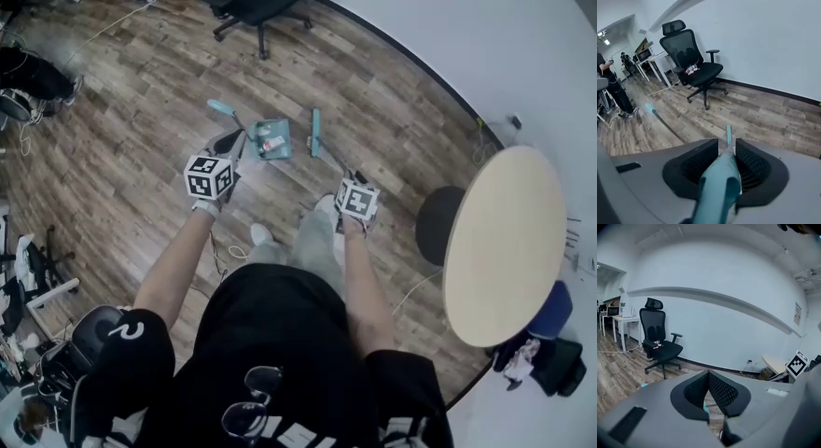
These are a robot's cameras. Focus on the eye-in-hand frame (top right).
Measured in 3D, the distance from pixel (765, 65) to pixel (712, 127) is 1012 mm.
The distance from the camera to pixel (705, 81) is 1051 mm.
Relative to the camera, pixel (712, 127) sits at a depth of 1115 mm.
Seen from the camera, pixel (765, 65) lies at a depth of 860 mm.
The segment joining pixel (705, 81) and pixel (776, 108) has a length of 961 mm.
